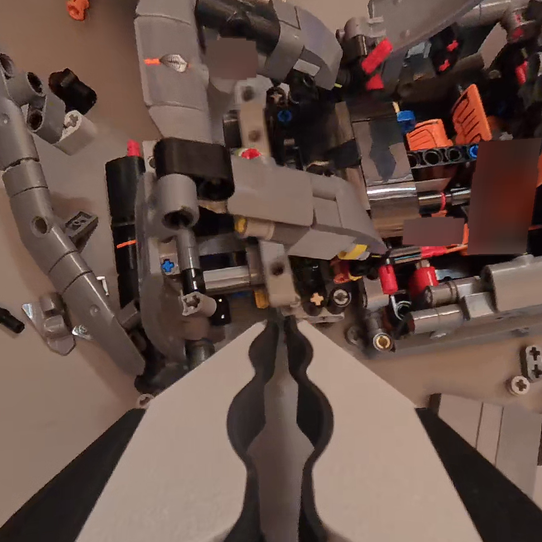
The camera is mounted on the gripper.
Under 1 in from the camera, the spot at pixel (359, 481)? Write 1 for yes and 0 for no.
0
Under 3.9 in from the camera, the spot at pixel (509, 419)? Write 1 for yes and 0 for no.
0
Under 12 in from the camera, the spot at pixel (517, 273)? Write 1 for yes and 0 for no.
1
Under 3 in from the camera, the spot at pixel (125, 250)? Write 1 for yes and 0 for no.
0
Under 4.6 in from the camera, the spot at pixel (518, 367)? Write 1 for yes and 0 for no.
0
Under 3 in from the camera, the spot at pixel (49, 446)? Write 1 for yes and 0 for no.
0
